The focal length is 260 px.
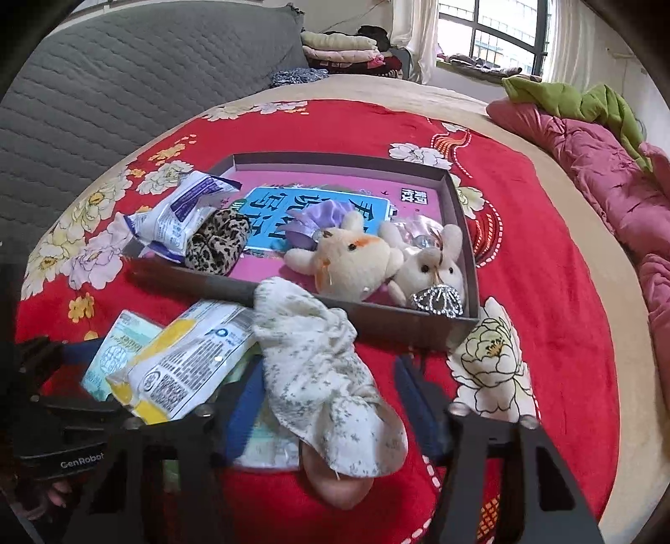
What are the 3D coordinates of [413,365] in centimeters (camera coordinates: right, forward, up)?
(3.3, 10.0, -3.0)

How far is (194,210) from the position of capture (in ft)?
0.642

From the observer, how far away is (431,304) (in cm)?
13.7

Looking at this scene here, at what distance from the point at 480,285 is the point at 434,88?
4.907 feet

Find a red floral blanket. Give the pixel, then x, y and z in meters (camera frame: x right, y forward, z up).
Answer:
(344, 125), at (0.022, 0.420, 0.324)

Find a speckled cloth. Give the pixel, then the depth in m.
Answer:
(318, 368), 0.110 m

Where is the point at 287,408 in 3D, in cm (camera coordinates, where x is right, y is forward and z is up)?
(-2.0, 10.4, -5.1)

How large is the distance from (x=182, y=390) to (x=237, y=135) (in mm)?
490

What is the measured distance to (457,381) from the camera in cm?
14.6

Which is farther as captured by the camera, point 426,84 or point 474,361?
point 426,84

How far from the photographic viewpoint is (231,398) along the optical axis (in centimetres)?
8.1

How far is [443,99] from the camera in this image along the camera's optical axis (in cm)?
83.3

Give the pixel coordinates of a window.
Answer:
(494,29)

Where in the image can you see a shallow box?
(377, 327)

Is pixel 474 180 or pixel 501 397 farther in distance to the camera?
pixel 474 180

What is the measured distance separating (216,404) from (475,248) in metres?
0.247

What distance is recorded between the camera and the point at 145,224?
0.516ft

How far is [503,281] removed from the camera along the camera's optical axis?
0.202 m

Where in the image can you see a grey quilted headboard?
(125, 75)

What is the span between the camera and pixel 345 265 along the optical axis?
15.8cm

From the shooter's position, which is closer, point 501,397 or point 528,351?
point 501,397

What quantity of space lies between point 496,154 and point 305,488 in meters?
0.585
